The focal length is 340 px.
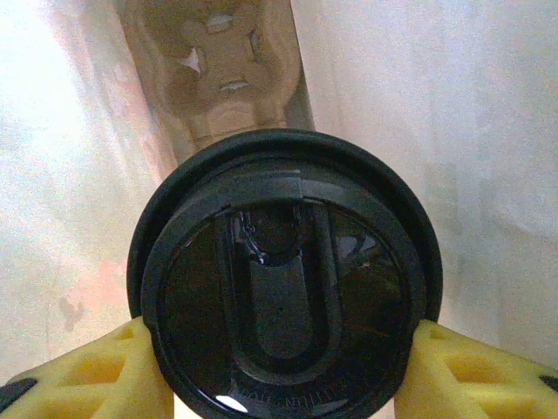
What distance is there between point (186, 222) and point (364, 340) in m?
0.050

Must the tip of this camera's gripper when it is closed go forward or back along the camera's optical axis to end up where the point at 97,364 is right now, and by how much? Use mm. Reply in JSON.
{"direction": "back", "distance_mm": 21}

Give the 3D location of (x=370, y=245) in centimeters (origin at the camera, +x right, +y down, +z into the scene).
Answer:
(2.0, 0.7, 7.7)

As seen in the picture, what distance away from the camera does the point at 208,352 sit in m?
0.082

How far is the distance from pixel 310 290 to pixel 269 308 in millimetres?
10

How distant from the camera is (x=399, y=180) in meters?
0.087

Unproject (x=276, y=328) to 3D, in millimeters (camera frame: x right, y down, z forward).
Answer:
(-1, 27, 80)

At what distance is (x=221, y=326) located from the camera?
80 mm

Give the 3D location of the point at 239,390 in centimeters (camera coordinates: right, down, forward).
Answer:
(-1.0, 4.4, 8.5)

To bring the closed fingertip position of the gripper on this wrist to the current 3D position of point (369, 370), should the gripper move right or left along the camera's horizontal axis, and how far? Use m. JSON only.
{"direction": "right", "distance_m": 0.020}

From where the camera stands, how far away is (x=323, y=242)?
7.6 cm

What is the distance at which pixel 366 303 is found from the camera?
0.080 meters

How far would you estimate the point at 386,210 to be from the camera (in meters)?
0.075

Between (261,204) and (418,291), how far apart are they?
4.2 centimetres

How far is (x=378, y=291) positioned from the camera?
0.261ft

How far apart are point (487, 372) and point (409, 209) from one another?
3.9 cm

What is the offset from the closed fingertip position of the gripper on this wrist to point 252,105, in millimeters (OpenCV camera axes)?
(-21, -110, 144)

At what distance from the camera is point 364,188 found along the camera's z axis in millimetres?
82

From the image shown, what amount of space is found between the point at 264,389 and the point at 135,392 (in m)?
0.032

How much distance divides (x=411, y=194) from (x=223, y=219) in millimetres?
48

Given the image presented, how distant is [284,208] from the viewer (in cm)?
7.5

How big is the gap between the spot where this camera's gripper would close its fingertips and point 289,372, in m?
0.011
